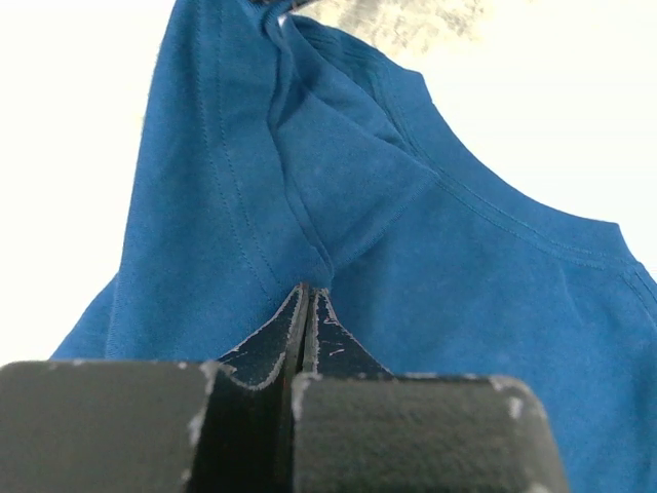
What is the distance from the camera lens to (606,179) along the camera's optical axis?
8.83 inches

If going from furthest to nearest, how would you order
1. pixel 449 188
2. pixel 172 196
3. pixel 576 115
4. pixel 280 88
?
pixel 576 115 > pixel 449 188 > pixel 280 88 > pixel 172 196

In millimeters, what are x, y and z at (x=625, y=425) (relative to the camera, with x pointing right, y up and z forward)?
(148, -87, 197)

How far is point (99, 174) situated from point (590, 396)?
254mm

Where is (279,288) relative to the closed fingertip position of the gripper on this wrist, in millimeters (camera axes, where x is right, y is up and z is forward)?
(-13, 2, 12)

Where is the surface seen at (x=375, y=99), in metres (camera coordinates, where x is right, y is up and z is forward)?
(0.024, 0.074, 0.198)

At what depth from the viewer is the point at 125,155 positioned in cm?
17.9

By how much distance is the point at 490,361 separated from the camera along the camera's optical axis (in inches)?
7.43

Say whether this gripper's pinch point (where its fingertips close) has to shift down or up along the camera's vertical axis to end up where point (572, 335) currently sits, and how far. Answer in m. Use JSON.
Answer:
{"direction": "down", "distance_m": 0.025}

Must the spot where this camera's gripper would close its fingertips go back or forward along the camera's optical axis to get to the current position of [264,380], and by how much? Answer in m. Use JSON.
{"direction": "back", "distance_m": 0.083}

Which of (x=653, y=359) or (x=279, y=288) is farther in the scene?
(x=653, y=359)

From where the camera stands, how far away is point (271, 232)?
166mm

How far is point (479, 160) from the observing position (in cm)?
20.8

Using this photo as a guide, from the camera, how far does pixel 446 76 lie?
0.711 ft

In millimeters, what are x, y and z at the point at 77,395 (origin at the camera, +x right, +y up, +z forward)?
(-20, -12, 32)

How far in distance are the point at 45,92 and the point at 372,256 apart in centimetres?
16.4

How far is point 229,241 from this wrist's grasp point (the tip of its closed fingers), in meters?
0.04

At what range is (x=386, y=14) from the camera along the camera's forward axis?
217 mm

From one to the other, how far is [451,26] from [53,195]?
0.720 feet

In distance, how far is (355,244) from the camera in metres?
0.18

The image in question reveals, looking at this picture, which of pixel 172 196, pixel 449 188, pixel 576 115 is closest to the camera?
pixel 172 196

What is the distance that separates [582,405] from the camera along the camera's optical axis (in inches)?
7.63

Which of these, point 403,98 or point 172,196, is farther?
point 403,98

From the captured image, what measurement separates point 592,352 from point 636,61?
182mm

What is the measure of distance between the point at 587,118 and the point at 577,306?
110mm

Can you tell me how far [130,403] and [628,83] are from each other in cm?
30.8
